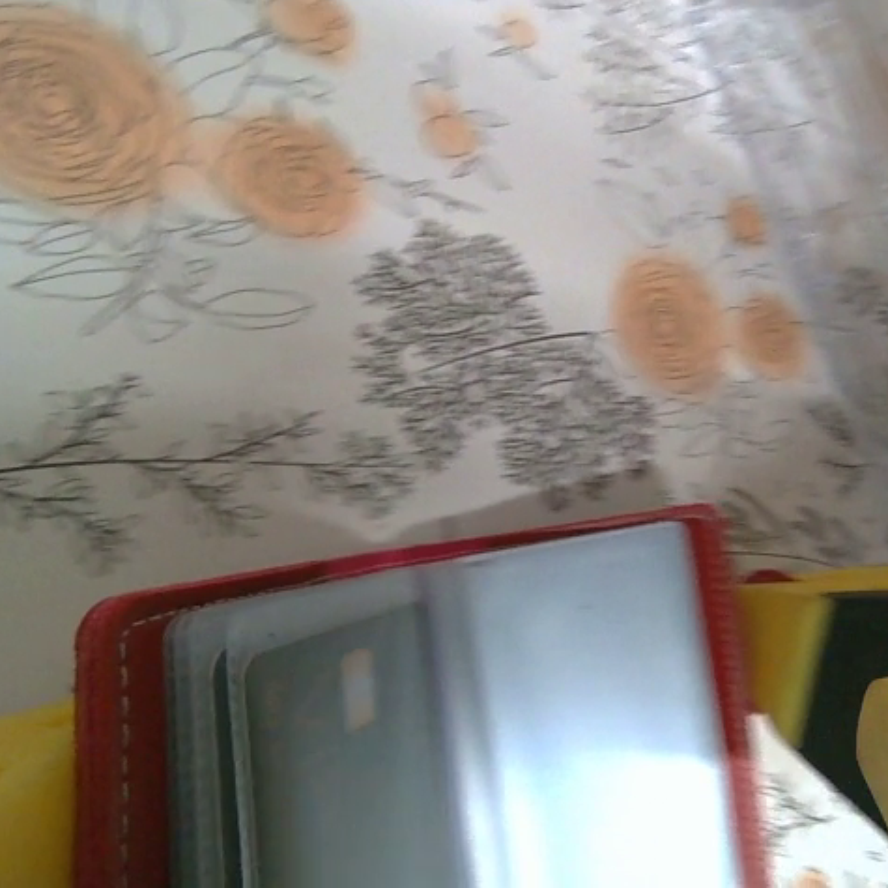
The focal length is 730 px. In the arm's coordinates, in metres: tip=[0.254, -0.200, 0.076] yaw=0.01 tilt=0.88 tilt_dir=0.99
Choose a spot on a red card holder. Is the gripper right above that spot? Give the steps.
Red card holder: at (120, 851)
Going straight down, the gripper lands at: (426, 686)
Error right in the picture: about -0.047 m
Error up in the picture: about -0.012 m
Picture right, in the arm's axes = (cos(yaw), sin(yaw)) = (cos(0.01), sin(0.01)) = (1.000, 0.010)
Picture up, in the arm's axes = (-sin(yaw), cos(yaw)) = (-0.010, 1.000)
Move = error right * picture right + error up * picture up = -0.047 * (1.000, 0.010) + (-0.012) * (-0.010, 1.000) = (-0.047, -0.012) m
New position = tip + move = (0.254, -0.200) + (-0.047, -0.012) = (0.207, -0.212) m
Distance to move = sqrt((-0.047)^2 + (-0.012)^2) = 0.049 m
Lined up (within 0.02 m)? 0.049 >= 0.02, so no
